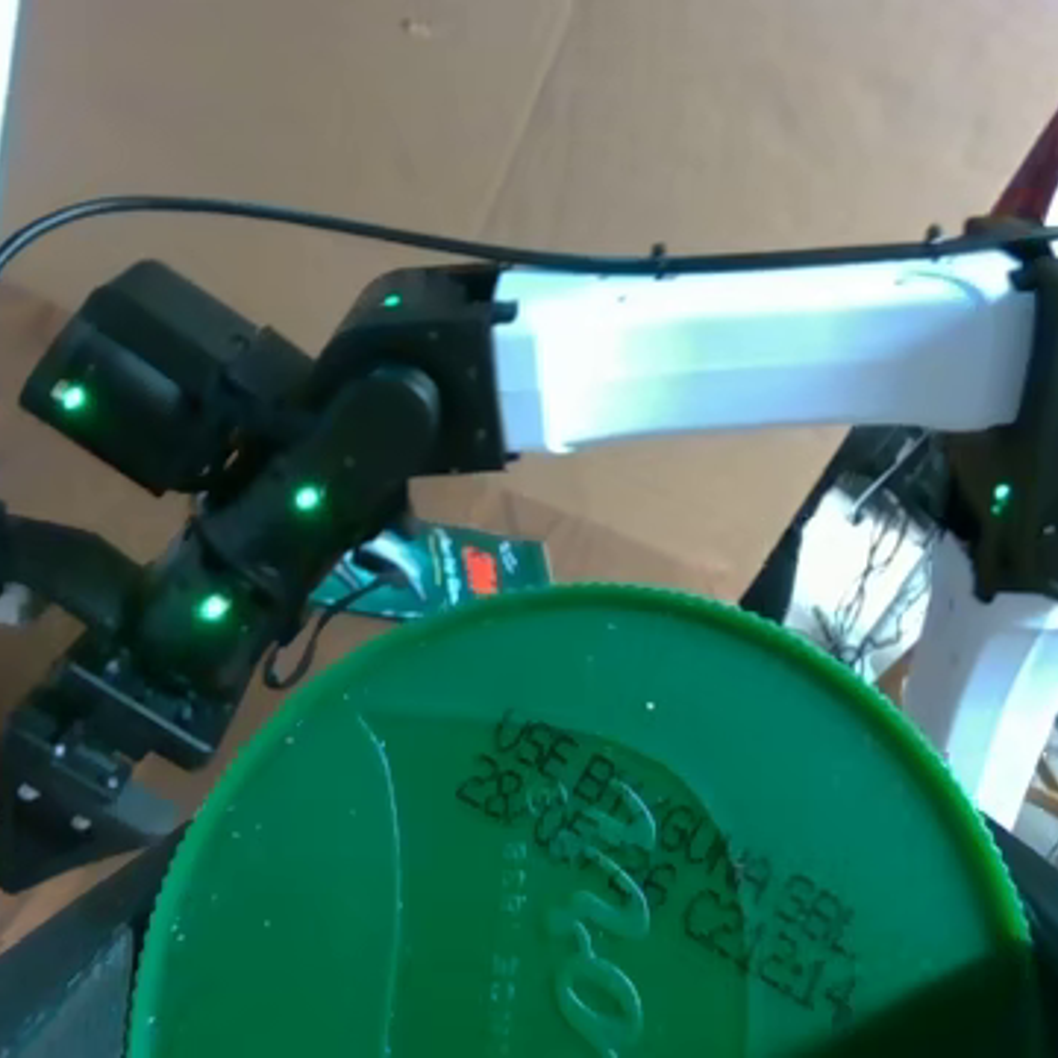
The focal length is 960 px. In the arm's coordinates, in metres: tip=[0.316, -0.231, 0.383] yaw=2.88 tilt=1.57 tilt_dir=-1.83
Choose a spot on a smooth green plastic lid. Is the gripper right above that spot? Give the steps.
Smooth green plastic lid: at (574, 853)
Spot straight below the gripper: (571, 867)
Offset right in the picture ≈ -0.003 m
Offset up in the picture ≈ -0.015 m
Picture right, in the arm's axes = (cos(yaw), sin(yaw)) = (cos(2.88), sin(2.88)) = (-0.966, 0.259)
Picture up, in the arm's axes = (-sin(yaw), cos(yaw)) = (-0.259, -0.966)
Move = offset right · picture right + offset up · picture up = -0.003 · (-0.966, 0.259) + (-0.015) · (-0.259, -0.966) = (0.007, 0.014) m
Target = tip + move = (0.316, -0.231) + (0.007, 0.014) = (0.323, -0.217) m
Distance to move = √(0.007² + 0.014²) = 0.016 m
Lined up (within 0.02 m)? 0.016 < 0.02, so yes
